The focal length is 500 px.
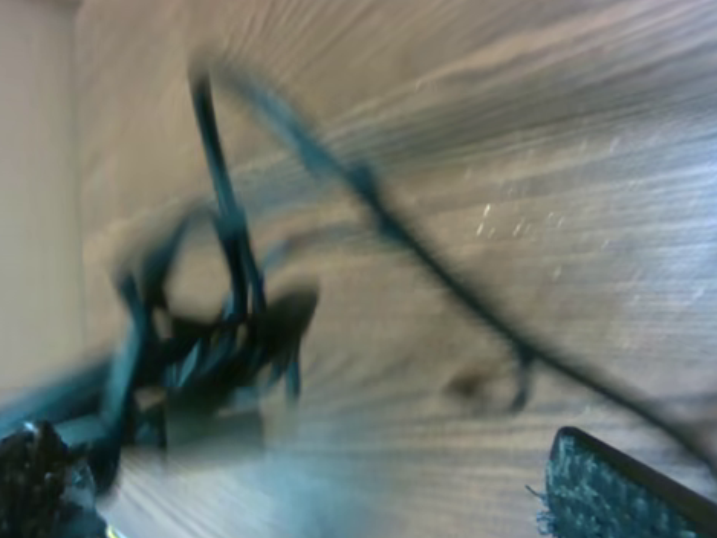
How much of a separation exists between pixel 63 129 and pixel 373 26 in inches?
26.29

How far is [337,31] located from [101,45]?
0.513m

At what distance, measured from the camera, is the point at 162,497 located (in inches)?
21.81

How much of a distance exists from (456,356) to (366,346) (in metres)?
0.068

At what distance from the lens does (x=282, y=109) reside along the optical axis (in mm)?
386

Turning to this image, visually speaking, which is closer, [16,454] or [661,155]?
[16,454]

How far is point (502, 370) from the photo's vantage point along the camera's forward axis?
262 millimetres

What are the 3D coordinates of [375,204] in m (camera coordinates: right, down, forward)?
(0.010, -0.041, 0.319)

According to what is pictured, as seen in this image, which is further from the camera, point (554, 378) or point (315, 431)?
point (315, 431)

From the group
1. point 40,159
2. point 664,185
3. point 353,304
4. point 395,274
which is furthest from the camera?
point 40,159

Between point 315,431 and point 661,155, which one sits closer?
point 661,155

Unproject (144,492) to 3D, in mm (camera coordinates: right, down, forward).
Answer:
(-266, 279, 594)

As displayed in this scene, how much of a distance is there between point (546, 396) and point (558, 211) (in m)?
0.088

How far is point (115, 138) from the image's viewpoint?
0.643 meters

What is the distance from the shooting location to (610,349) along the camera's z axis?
0.227 m

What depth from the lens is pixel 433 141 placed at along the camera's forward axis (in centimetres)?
28.8

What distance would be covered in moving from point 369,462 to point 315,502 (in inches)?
2.80

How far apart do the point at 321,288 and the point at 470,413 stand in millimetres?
135

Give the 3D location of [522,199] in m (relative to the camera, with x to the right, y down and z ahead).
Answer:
(0.080, -0.034, 0.253)

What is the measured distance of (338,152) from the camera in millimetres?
342

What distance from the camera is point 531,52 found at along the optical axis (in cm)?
24.8

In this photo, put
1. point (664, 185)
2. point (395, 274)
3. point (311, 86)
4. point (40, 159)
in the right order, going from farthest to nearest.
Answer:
point (40, 159), point (311, 86), point (395, 274), point (664, 185)

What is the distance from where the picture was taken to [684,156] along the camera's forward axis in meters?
0.207
